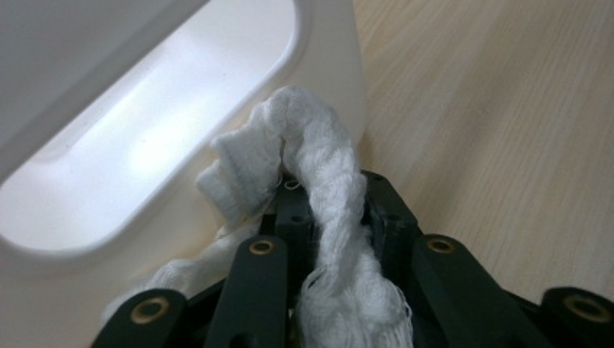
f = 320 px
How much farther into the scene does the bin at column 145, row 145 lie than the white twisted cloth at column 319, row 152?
5.4 inches.
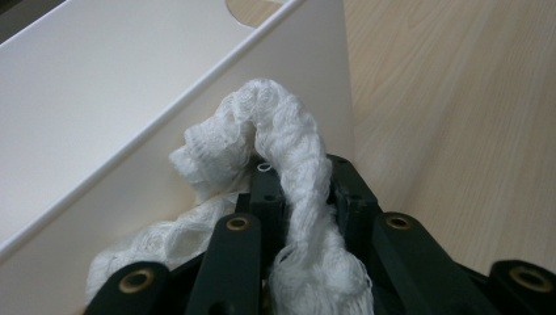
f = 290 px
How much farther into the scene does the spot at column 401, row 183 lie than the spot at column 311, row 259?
5.2 inches.
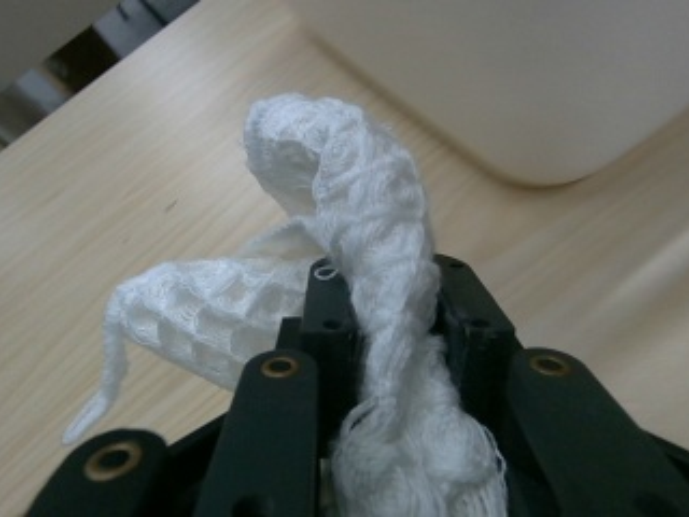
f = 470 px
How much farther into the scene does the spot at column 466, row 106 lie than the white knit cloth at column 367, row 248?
3.9 inches.
